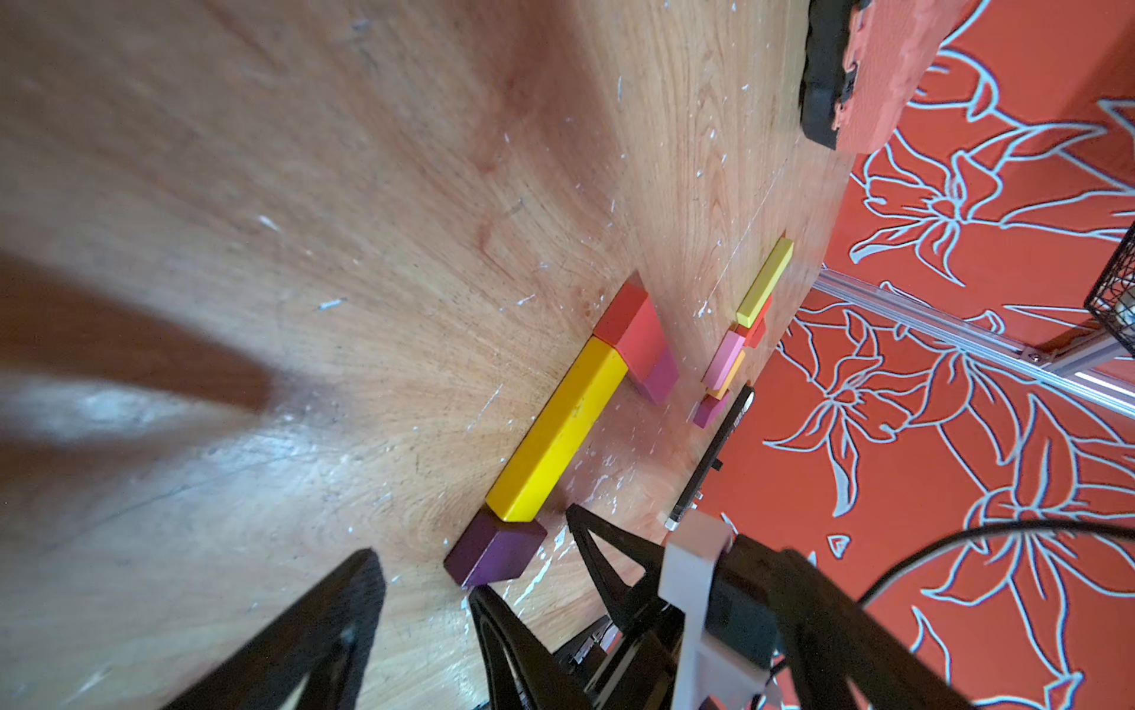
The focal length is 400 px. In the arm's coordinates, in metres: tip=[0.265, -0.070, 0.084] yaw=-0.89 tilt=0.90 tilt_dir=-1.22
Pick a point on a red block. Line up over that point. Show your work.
Red block: pixel (628, 329)
Going straight down, the gripper lands at: (413, 415)
Error right in the picture: about 0.100 m
Error up in the picture: about -0.022 m, after correcting for the viewing angle (in raw pixels, the point is above the landing spot)
Picture right, in the arm's axes = (cos(yaw), sin(yaw)) = (cos(-0.89), sin(-0.89)) = (0.629, -0.777)
Picture up, in the arm's axes = (-sin(yaw), cos(yaw)) = (0.777, 0.629)
Move = error right * picture right + error up * picture up = 0.100 * (0.629, -0.777) + (-0.022) * (0.777, 0.629) = (0.046, -0.092) m
Goal = tip + move = (0.265, -0.070) + (0.046, -0.092) = (0.311, -0.162) m
Length of the move = sqrt(0.046^2 + (-0.092)^2) = 0.103 m
Already lined up (within 0.02 m)? 0.103 >= 0.02, so no
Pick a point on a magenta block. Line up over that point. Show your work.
Magenta block: pixel (494, 551)
Going straight down, the gripper lands at: (413, 415)
Error right in the picture: about 0.006 m
Error up in the picture: about -0.090 m
Picture right, in the arm's axes = (cos(yaw), sin(yaw)) = (cos(-0.89), sin(-0.89)) = (0.629, -0.777)
Picture up, in the arm's axes = (-sin(yaw), cos(yaw)) = (0.777, 0.629)
Move = error right * picture right + error up * picture up = 0.006 * (0.629, -0.777) + (-0.090) * (0.777, 0.629) = (-0.066, -0.061) m
Goal = tip + move = (0.265, -0.070) + (-0.066, -0.061) = (0.199, -0.131) m
Length of the move = sqrt((-0.066)^2 + (-0.061)^2) = 0.090 m
Already lined up (within 0.02 m)? 0.090 >= 0.02, so no
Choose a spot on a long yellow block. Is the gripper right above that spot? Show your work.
Long yellow block: pixel (534, 469)
Going straight down, the gripper lands at: (413, 415)
Error right in the picture: about 0.036 m
Error up in the picture: about -0.063 m
Picture right, in the arm's axes = (cos(yaw), sin(yaw)) = (cos(-0.89), sin(-0.89)) = (0.629, -0.777)
Picture up, in the arm's axes = (-sin(yaw), cos(yaw)) = (0.777, 0.629)
Move = error right * picture right + error up * picture up = 0.036 * (0.629, -0.777) + (-0.063) * (0.777, 0.629) = (-0.026, -0.068) m
Goal = tip + move = (0.265, -0.070) + (-0.026, -0.068) = (0.239, -0.138) m
Length of the move = sqrt((-0.026)^2 + (-0.068)^2) = 0.073 m
Lined up (within 0.02 m)? 0.073 >= 0.02, so no
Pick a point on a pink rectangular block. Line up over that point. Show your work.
Pink rectangular block: pixel (730, 346)
Going straight down, the gripper lands at: (413, 415)
Error right in the picture: about 0.309 m
Error up in the picture: about -0.177 m, after correcting for the viewing angle (in raw pixels, the point is above the landing spot)
Picture right, in the arm's axes = (cos(yaw), sin(yaw)) = (cos(-0.89), sin(-0.89)) = (0.629, -0.777)
Picture up, in the arm's axes = (-sin(yaw), cos(yaw)) = (0.777, 0.629)
Move = error right * picture right + error up * picture up = 0.309 * (0.629, -0.777) + (-0.177) * (0.777, 0.629) = (0.057, -0.351) m
Goal = tip + move = (0.265, -0.070) + (0.057, -0.351) = (0.322, -0.421) m
Length of the move = sqrt(0.057^2 + (-0.351)^2) = 0.356 m
Already lined up (within 0.02 m)? 0.356 >= 0.02, so no
